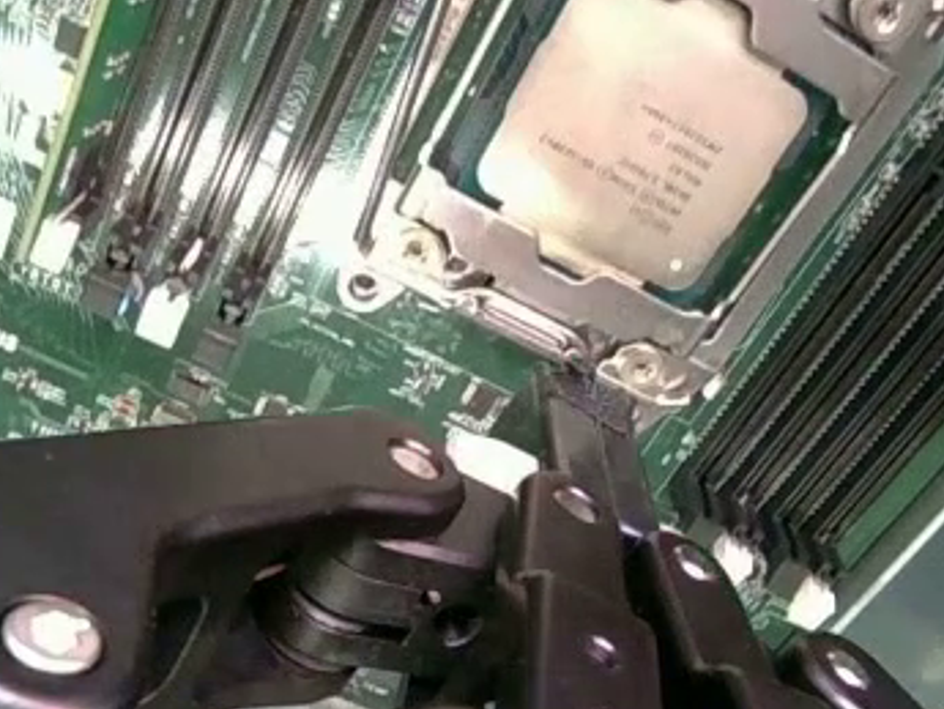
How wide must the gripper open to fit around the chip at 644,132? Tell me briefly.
A gripper closing on the chip at 644,132 needs an opening of about 4.3 cm.

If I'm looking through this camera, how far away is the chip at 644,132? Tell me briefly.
From where the picture was taken, the chip at 644,132 is about 17.3 cm away.

